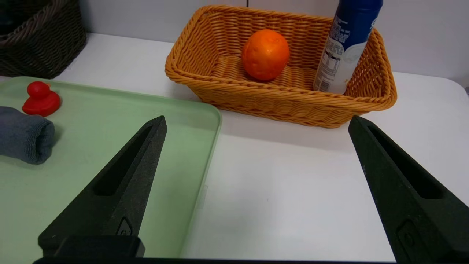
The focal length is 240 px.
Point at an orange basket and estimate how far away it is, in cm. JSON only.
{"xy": [204, 65], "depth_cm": 39.9}
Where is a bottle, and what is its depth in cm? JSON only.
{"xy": [357, 12], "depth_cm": 26.2}
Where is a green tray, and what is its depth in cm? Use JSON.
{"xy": [101, 114], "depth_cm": 36.5}
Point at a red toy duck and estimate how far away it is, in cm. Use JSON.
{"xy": [43, 102], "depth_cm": 35.3}
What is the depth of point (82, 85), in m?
0.39
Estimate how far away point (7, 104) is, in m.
0.38
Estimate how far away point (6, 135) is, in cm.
28.1
